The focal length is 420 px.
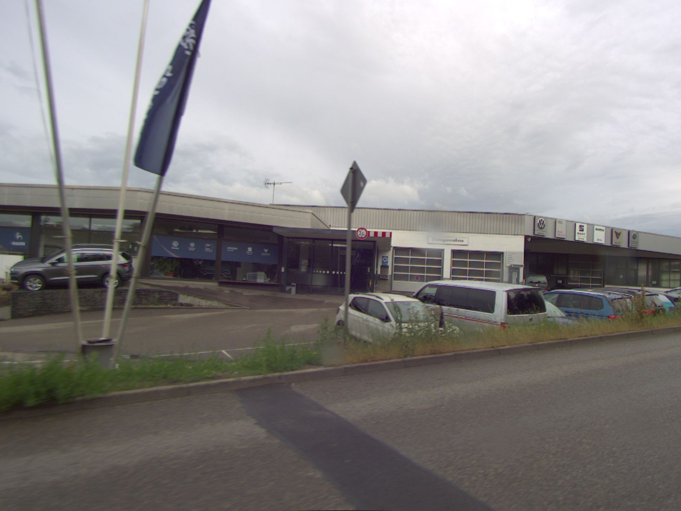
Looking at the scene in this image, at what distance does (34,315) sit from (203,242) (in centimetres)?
862

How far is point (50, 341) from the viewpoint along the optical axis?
1130 centimetres

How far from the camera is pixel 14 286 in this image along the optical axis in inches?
645

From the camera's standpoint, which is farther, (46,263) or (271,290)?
(271,290)

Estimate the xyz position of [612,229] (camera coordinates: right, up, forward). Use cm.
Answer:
(2087, 190, 3197)

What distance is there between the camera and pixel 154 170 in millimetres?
6560

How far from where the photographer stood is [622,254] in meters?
36.9

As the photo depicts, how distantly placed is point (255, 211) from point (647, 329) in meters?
17.1

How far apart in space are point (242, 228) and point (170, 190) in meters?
8.09

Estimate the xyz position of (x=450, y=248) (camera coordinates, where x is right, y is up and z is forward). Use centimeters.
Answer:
(766, 45, 2904)

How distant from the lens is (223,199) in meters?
21.1

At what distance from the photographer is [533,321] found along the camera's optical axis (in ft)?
28.6

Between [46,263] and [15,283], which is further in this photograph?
[15,283]

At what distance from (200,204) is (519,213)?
2051 cm

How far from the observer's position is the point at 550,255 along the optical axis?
37.7 meters

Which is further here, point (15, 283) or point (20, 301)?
point (15, 283)

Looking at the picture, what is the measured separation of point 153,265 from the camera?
21.3m

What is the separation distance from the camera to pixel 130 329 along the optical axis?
1309 cm

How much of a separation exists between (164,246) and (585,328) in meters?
19.1

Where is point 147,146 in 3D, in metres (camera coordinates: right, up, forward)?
(-2.92, 1.59, 6.40)

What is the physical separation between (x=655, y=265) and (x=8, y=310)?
149 feet

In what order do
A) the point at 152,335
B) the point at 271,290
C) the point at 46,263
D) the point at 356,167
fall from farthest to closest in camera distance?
the point at 271,290, the point at 46,263, the point at 152,335, the point at 356,167

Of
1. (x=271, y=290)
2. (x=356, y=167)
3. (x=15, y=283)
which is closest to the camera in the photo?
(x=356, y=167)
